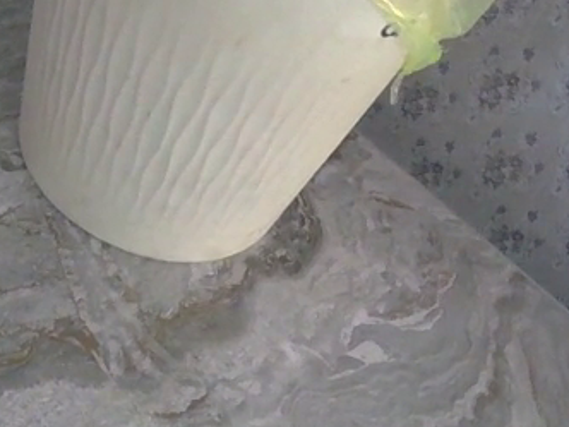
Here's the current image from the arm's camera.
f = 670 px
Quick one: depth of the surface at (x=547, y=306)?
0.663 metres
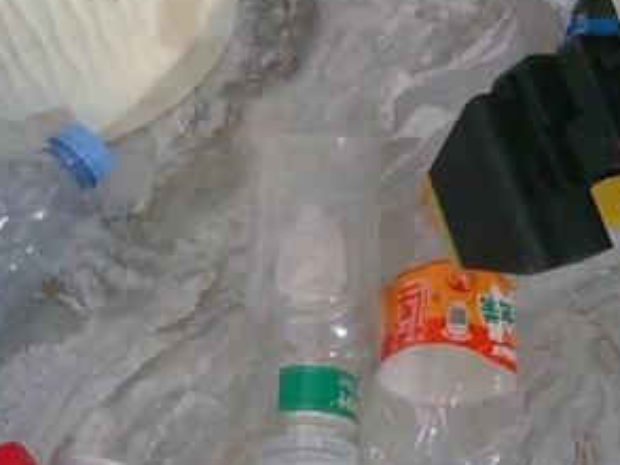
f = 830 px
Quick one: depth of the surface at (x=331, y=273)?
0.373 metres
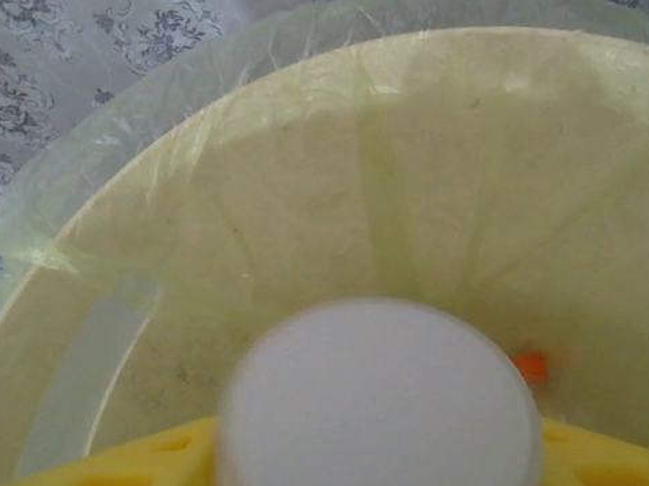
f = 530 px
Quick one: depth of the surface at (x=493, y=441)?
0.062 metres
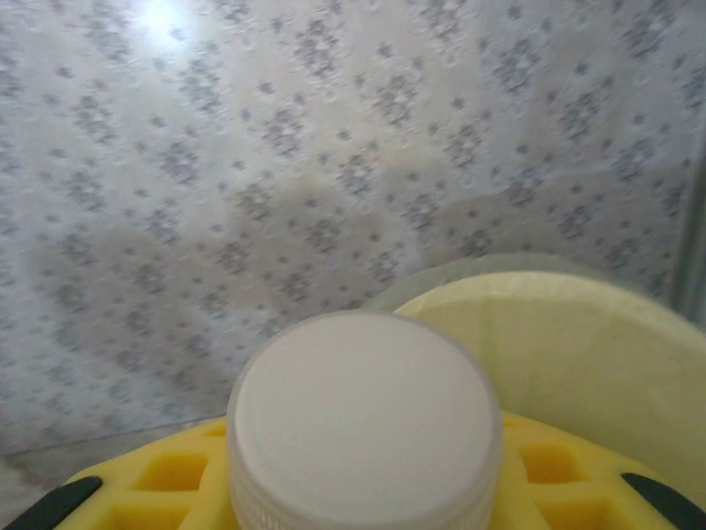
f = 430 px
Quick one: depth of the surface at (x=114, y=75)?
0.397 metres
